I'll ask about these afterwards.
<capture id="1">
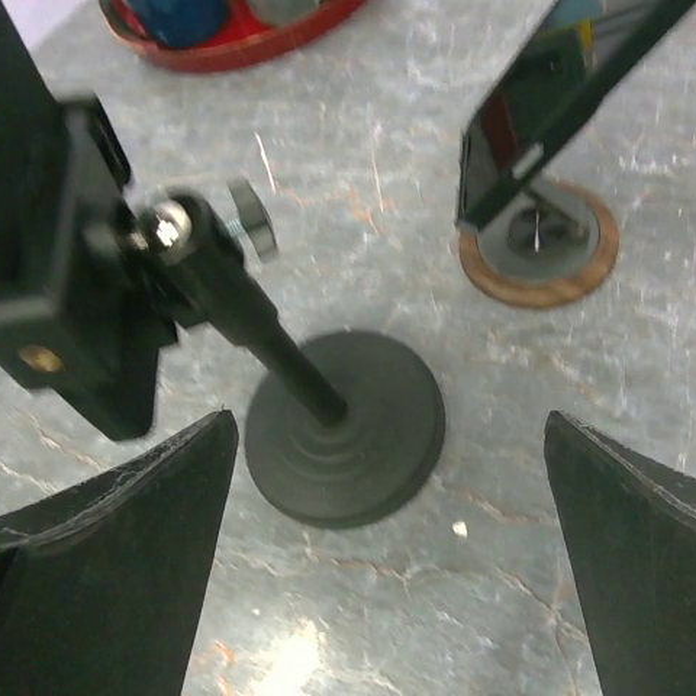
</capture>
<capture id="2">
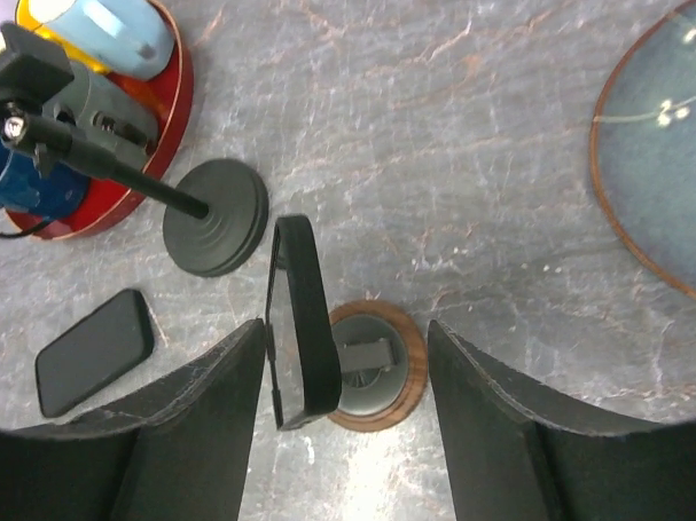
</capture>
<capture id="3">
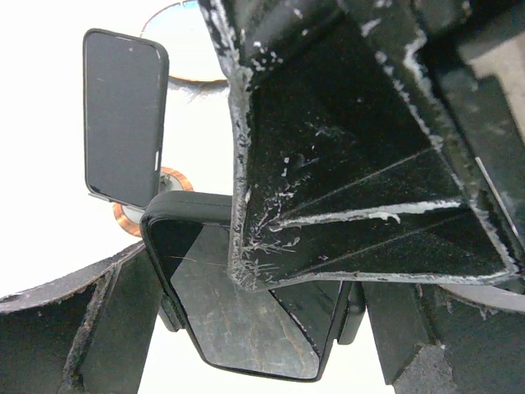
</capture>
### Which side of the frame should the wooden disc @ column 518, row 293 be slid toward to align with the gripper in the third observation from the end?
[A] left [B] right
A

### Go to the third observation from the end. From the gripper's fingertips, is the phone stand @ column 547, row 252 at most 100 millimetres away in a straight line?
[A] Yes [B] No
B

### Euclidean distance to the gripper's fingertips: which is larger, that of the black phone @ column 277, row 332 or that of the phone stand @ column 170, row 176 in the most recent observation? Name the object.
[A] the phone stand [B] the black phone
A

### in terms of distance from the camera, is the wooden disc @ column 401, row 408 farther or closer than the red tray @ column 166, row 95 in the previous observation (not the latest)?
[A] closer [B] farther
A

